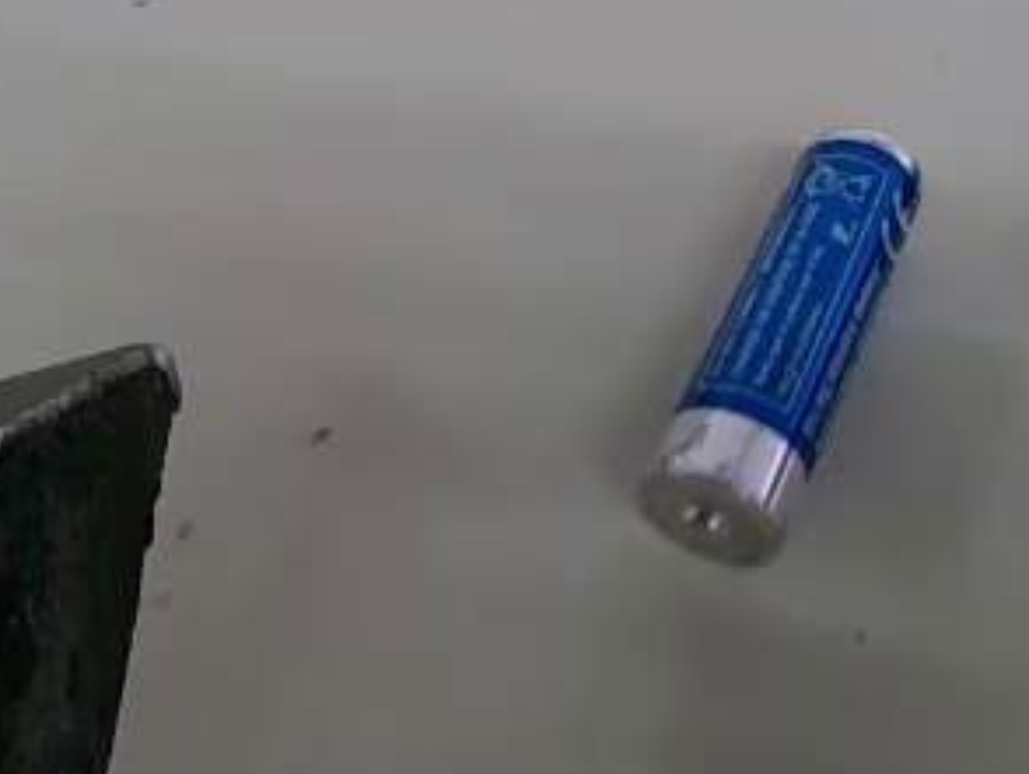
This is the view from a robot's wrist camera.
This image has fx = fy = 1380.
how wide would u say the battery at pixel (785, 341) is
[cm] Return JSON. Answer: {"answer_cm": 1.3}
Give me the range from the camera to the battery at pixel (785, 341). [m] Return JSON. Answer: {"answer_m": 0.133}
